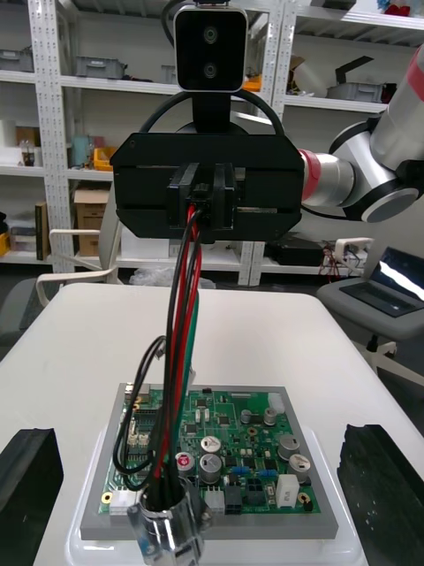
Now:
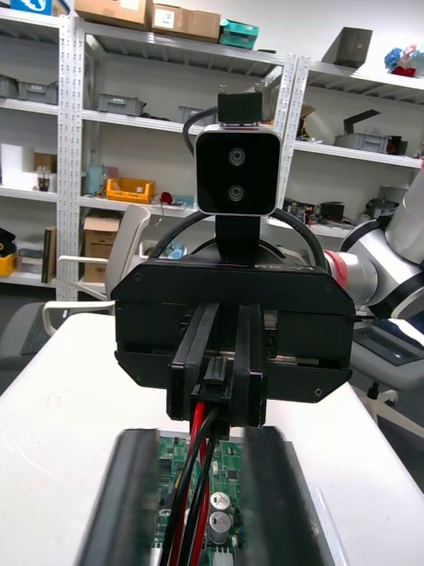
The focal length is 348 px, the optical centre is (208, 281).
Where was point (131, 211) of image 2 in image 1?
hidden
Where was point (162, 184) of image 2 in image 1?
hidden
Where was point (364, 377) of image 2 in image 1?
[362, 329]
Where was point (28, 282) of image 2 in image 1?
[24, 260]
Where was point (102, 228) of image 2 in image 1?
[93, 200]
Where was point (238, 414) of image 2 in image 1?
moved
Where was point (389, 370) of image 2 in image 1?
[388, 322]
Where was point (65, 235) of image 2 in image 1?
[56, 210]
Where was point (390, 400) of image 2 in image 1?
[390, 352]
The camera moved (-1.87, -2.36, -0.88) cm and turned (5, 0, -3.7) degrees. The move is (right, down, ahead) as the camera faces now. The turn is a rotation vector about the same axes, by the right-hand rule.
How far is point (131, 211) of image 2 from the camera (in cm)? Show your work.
Match in image 1: hidden, so can't triangulate
Estimated depth ≈ 146.6 cm
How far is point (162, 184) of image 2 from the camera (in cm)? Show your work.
Match in image 1: hidden, so can't triangulate
Estimated depth ≈ 281.2 cm
